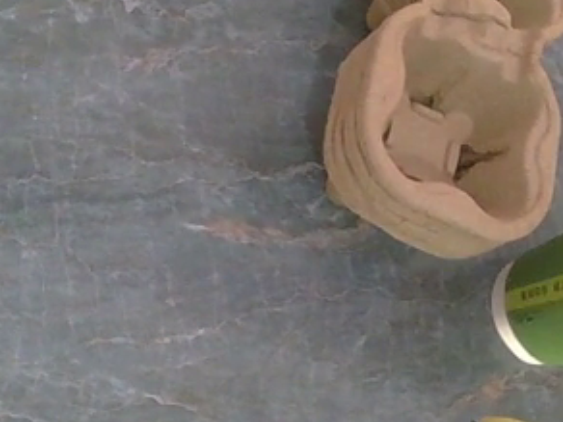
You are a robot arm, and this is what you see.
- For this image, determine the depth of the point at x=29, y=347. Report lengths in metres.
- It's roughly 0.318 m from the lens.
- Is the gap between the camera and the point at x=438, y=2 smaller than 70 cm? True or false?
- true
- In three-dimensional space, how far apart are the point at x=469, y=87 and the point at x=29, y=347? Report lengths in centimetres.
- Approximately 23.7 cm.
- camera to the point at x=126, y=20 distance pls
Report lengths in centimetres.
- Close to 37.3 cm.
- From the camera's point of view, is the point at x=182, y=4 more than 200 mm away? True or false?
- true
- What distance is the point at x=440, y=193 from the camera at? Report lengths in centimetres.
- 32.7 cm from the camera.
